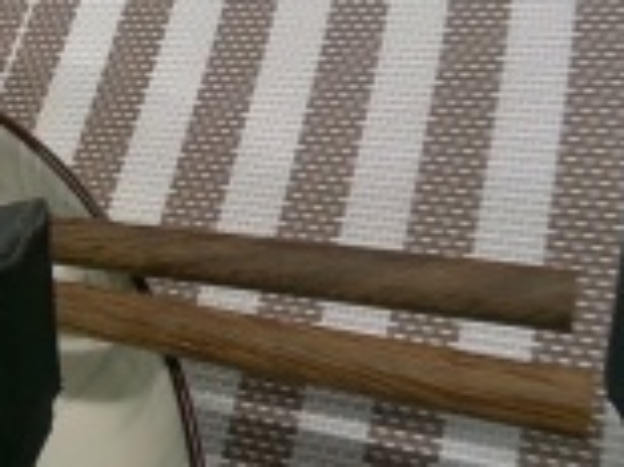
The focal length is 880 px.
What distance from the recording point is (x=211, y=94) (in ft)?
0.555

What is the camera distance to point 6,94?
0.592 ft

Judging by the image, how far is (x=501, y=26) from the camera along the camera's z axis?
0.161 m

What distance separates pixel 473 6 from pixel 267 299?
0.067m

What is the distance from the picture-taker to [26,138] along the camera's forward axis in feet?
0.435

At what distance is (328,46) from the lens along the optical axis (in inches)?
6.59

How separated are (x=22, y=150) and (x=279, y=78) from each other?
0.054 meters

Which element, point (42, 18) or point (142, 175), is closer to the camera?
point (142, 175)

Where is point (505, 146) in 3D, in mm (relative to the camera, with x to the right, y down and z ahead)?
(33, -15, 152)

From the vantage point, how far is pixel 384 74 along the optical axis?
0.533 ft

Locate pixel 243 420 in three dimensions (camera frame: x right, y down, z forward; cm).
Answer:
(-1.1, 3.0, 14.3)

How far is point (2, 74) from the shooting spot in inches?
7.20

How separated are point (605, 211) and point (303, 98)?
57 millimetres

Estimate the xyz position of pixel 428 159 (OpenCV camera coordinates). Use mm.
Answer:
(20, -13, 154)

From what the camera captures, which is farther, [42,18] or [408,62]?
[42,18]

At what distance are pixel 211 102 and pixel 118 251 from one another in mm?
55

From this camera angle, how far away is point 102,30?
0.594 ft

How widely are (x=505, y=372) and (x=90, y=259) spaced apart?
55mm

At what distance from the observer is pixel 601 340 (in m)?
0.136

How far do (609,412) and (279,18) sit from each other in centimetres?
9.4
